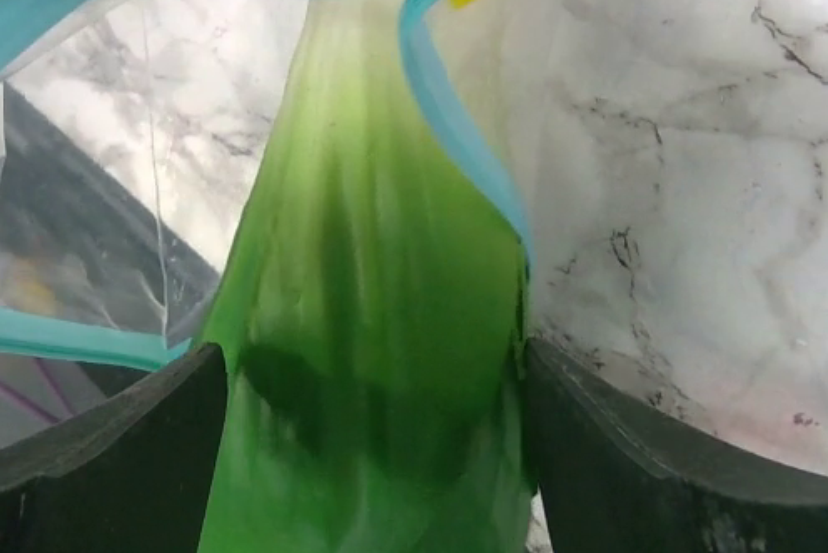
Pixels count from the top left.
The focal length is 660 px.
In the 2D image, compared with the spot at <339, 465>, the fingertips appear higher.
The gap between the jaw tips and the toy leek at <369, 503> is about 3.3 centimeters.
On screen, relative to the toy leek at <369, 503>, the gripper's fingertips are higher.
